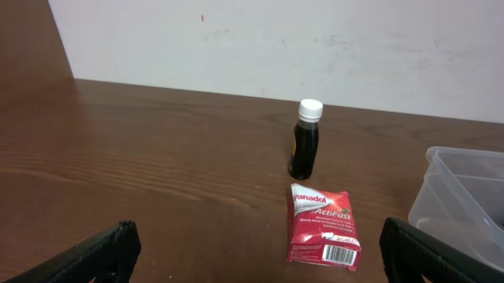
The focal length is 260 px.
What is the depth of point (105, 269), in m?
0.08
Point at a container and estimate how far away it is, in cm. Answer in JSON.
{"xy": [457, 209], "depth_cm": 22.0}
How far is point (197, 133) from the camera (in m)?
0.46
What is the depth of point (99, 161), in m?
0.38
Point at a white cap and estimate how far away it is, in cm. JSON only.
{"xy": [310, 106], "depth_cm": 32.1}
